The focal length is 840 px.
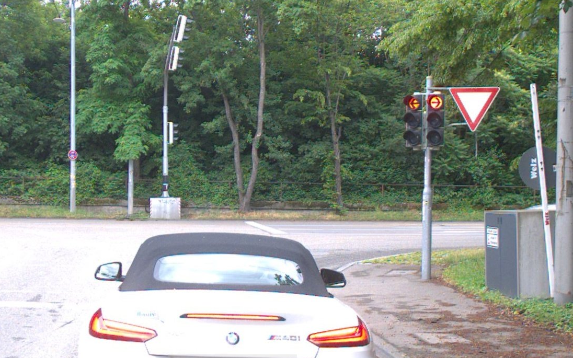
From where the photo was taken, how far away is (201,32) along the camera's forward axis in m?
38.7

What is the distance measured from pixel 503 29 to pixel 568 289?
20.7 feet

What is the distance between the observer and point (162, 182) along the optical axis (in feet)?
133

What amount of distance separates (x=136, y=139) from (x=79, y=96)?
234 inches

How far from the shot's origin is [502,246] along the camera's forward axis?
13.1 m

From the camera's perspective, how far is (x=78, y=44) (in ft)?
144

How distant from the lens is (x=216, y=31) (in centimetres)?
4168

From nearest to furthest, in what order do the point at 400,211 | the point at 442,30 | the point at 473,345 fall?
the point at 473,345
the point at 442,30
the point at 400,211

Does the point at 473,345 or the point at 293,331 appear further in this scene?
the point at 473,345

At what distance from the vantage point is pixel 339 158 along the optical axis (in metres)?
40.5

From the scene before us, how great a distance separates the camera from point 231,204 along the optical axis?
40.7m

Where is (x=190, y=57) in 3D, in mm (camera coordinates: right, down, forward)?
(-4684, -5622, 41024)

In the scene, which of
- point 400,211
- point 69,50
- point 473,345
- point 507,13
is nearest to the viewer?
point 473,345

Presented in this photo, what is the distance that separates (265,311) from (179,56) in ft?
105

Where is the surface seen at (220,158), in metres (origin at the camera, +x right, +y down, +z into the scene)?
(-3.36, -1.01, 43.02)

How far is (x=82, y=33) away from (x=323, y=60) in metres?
11.8

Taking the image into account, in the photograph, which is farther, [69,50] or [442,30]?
[69,50]

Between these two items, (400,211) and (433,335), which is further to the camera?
(400,211)

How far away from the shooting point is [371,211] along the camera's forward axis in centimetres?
4111

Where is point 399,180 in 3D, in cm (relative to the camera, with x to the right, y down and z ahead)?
(553, 8, 4228)

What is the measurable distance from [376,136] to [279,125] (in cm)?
616

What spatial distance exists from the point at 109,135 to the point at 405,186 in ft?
49.9

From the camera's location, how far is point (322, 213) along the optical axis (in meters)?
41.0
